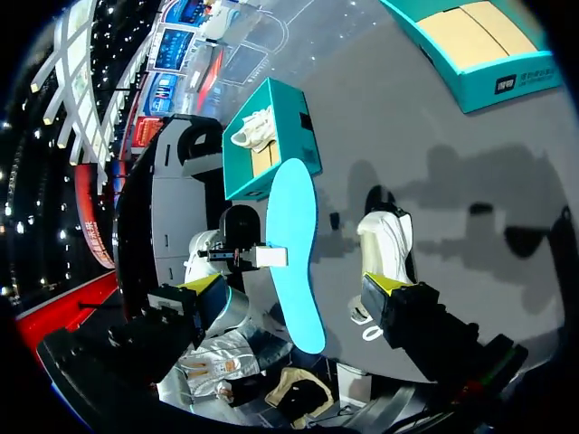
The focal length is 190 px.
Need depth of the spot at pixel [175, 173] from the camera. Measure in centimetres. 226.4 cm.
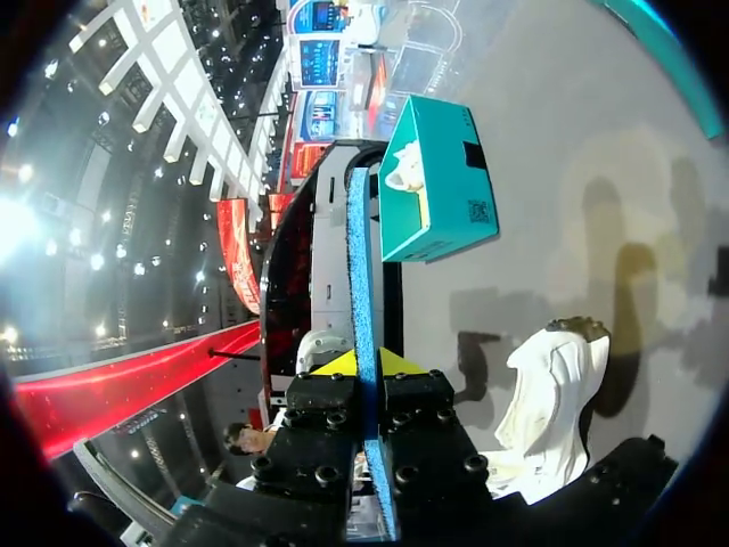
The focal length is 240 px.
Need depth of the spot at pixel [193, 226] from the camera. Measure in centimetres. 511.1 cm.
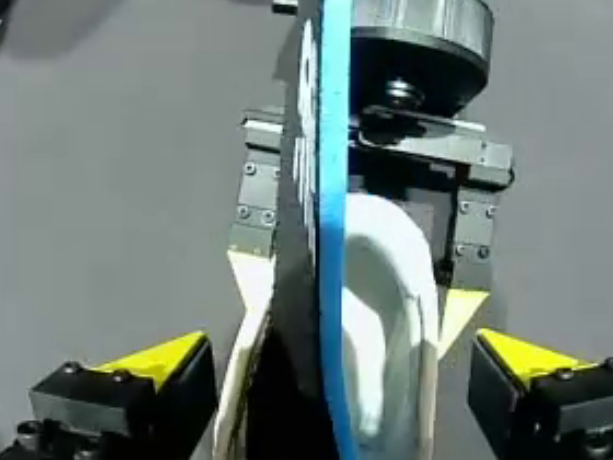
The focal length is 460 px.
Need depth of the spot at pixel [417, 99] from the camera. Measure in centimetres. 16.5 cm.
